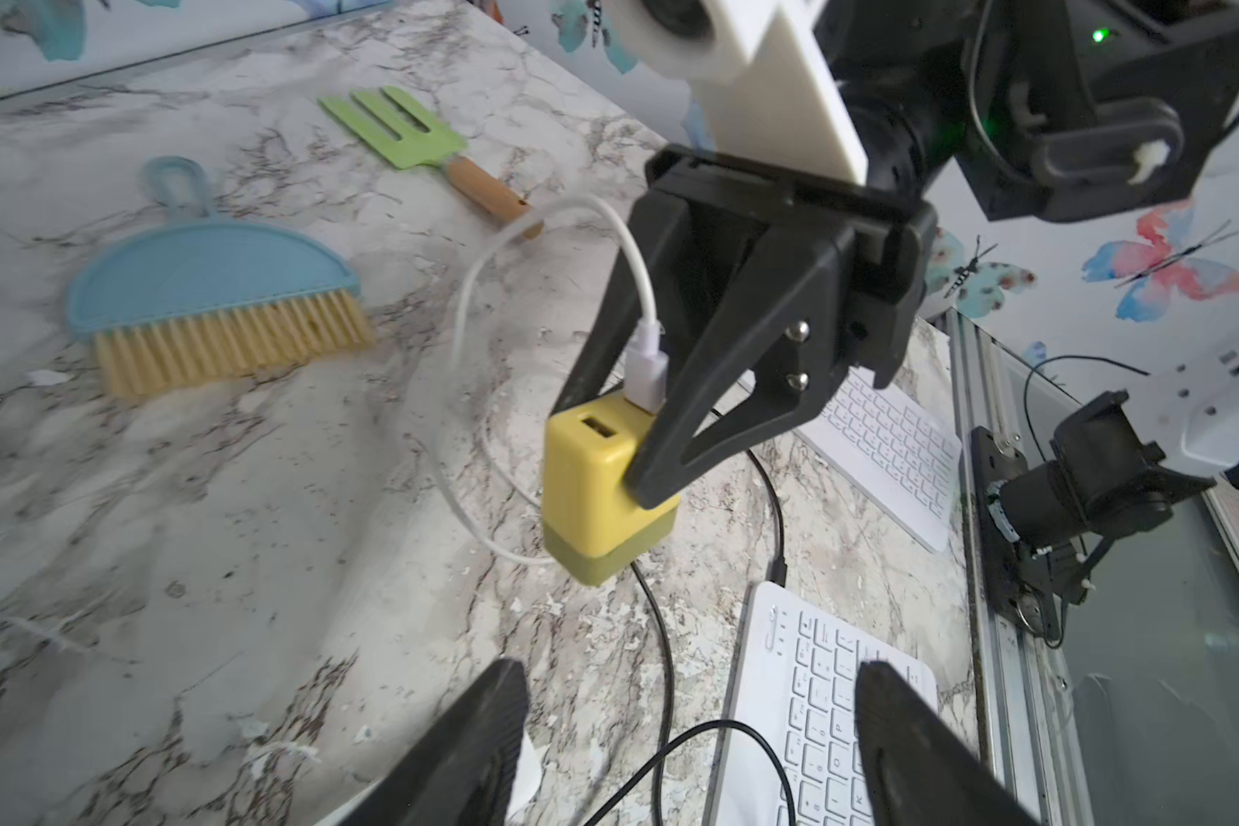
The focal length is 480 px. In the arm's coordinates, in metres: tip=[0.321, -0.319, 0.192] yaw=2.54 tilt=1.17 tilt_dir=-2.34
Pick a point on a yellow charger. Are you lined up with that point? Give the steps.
Yellow charger: at (602, 531)
Going straight down, the gripper lands at: (543, 756)
Error right in the picture: about -0.016 m, ignoring height (the point only appears right of the landing spot because of the viewpoint)
Error up in the picture: about 0.034 m
Picture right, in the arm's axes = (cos(yaw), sin(yaw)) = (cos(2.54), sin(2.54)) = (-0.824, 0.566)
Picture up, in the arm's axes = (-sin(yaw), cos(yaw)) = (-0.566, -0.824)
Move = error right * picture right + error up * picture up = -0.016 * (-0.824, 0.566) + 0.034 * (-0.566, -0.824) = (-0.006, -0.037) m
Target = tip + move = (0.321, -0.319) + (-0.006, -0.037) = (0.315, -0.356) m
Distance to move = sqrt((-0.006)^2 + (-0.037)^2) = 0.037 m
Lined up (within 0.02 m)? 0.037 >= 0.02, so no
